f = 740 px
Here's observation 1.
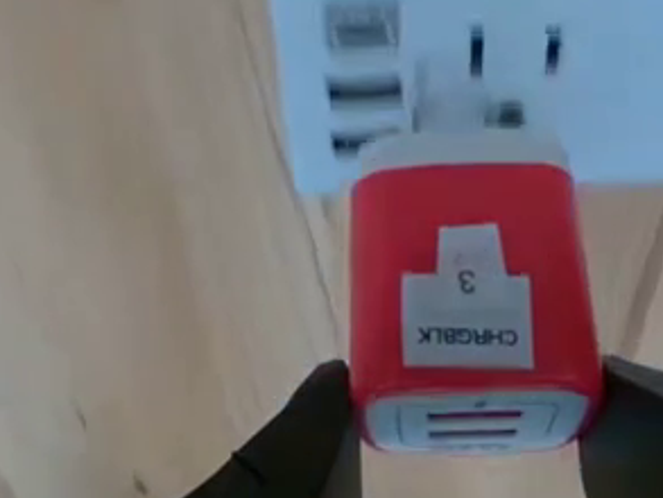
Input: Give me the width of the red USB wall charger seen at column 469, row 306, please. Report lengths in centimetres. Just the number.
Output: 2.9
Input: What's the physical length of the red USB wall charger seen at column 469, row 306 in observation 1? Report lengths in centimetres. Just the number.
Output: 4.2
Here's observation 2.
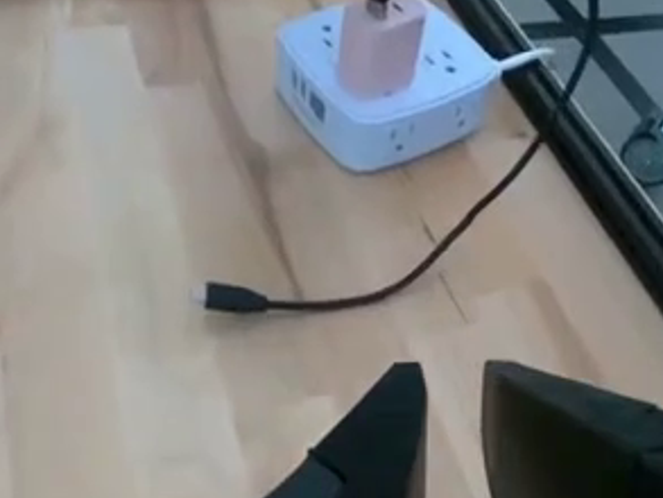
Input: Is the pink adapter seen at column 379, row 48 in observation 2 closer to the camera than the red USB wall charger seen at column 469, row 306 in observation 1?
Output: No
